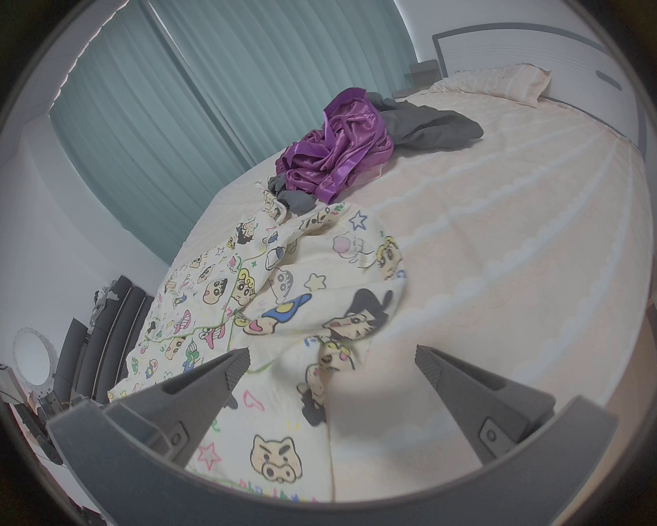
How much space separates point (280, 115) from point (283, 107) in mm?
68

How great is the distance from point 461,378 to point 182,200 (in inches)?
80.71

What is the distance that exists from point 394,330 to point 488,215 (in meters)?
0.16

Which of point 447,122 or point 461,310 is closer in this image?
point 461,310

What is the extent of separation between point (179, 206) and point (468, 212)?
6.843 feet

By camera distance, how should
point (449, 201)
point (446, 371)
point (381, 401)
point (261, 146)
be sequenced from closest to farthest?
point (446, 371) < point (381, 401) < point (449, 201) < point (261, 146)

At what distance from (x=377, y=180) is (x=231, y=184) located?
1.06 m

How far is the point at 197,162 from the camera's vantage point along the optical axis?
1.18m

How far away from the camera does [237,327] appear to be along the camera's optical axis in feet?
0.60

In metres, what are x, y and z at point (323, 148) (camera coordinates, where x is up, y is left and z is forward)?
(0.217, 0.009, 0.299)

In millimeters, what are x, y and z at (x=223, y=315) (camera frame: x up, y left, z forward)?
(-67, 132, 200)

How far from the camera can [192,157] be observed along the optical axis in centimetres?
113.1

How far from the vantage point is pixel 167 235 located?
4.943ft

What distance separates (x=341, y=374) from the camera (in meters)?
0.12

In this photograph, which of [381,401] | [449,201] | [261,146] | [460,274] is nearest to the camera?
[381,401]

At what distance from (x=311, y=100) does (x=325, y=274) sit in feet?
5.09

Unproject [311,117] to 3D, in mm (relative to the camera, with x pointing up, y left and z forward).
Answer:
(1157, 130, 1168)

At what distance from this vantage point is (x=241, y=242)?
0.28 meters

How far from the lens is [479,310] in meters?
0.10

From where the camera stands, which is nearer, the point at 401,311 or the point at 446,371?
the point at 446,371

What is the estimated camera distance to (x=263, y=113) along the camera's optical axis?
41.77 inches

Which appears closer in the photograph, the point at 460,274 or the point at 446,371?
the point at 446,371

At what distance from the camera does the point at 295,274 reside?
20.9cm
